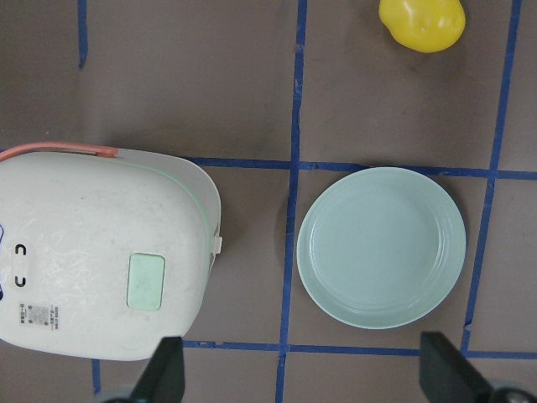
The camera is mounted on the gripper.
Looking at the pale green button located at (146, 268), how wide is it?
Answer:
2.5cm
